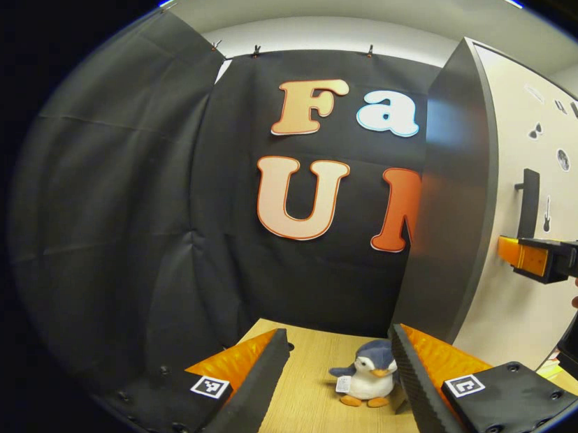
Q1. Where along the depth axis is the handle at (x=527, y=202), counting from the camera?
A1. Estimated at 15.7 centimetres.

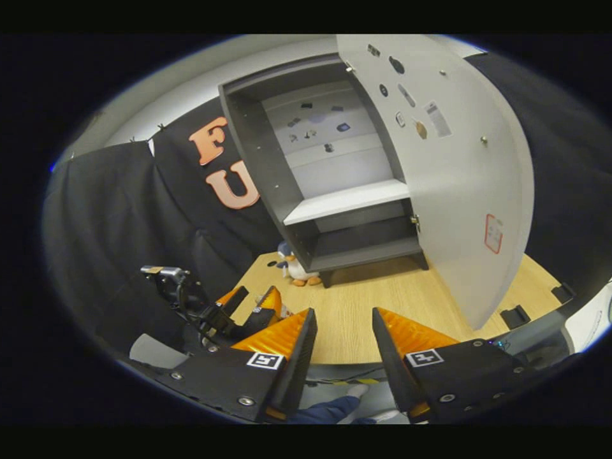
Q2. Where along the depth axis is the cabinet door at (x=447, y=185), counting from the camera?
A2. Estimated at 27.4 centimetres.

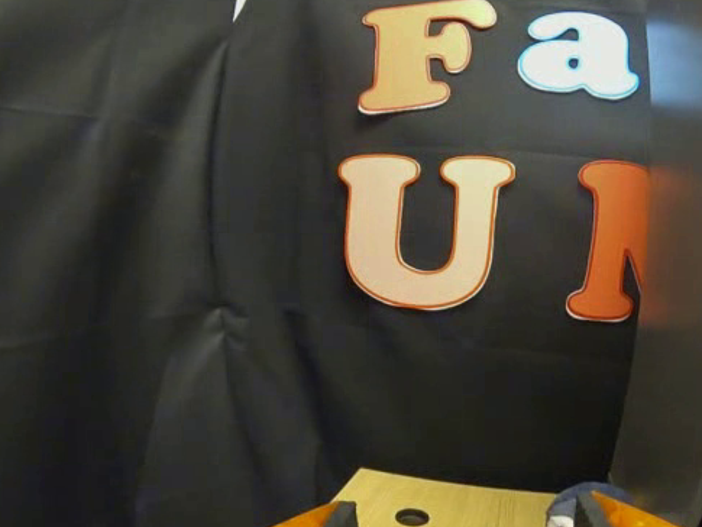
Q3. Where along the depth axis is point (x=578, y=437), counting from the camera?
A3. Estimated at 70.7 centimetres.

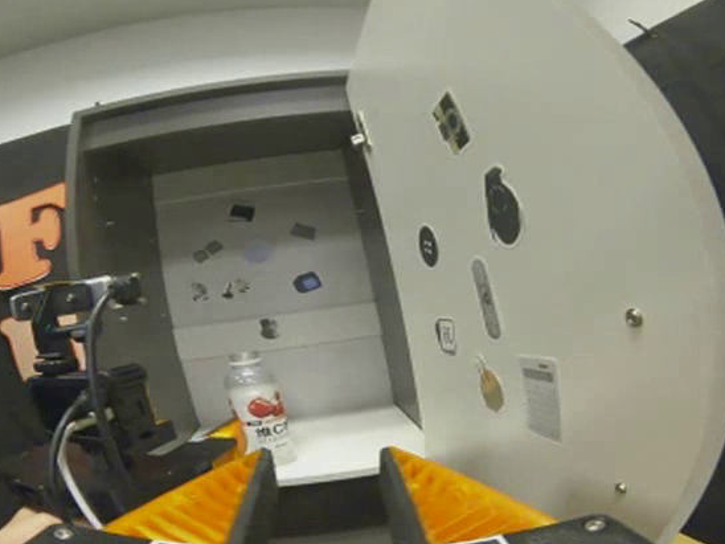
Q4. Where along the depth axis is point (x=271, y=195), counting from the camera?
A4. Estimated at 85.3 centimetres.

